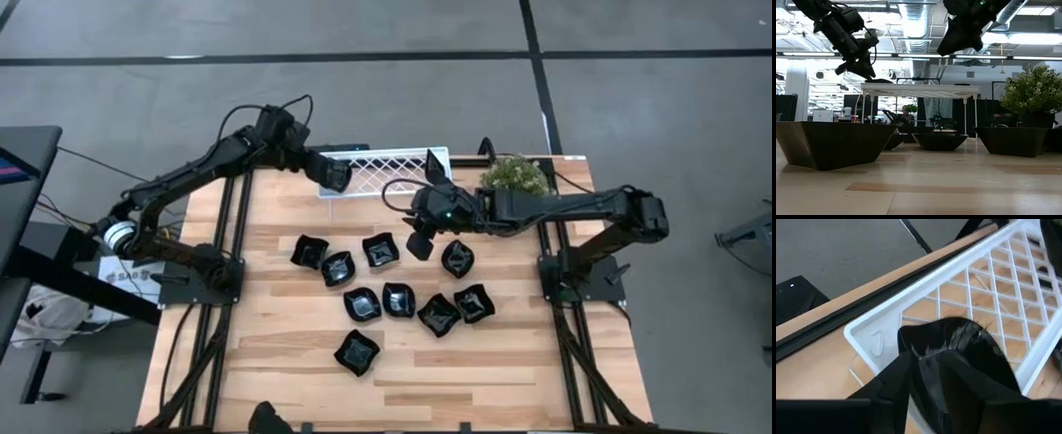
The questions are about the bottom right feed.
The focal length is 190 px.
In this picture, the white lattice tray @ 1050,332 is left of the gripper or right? Right.
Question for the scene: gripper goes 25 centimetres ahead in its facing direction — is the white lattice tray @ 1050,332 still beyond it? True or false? False.
